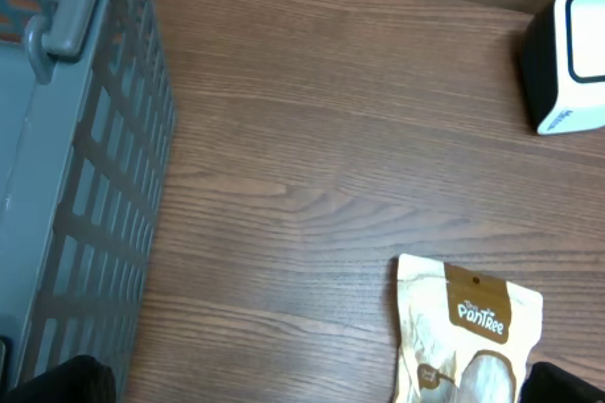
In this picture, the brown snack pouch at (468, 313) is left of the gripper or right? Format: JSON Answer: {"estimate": "right"}
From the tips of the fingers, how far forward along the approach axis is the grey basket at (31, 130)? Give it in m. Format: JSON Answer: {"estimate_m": 0.086}
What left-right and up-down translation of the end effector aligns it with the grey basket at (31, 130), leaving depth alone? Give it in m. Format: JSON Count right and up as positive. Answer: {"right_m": -0.104, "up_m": 0.036}
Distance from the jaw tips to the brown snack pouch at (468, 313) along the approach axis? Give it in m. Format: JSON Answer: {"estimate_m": 0.231}
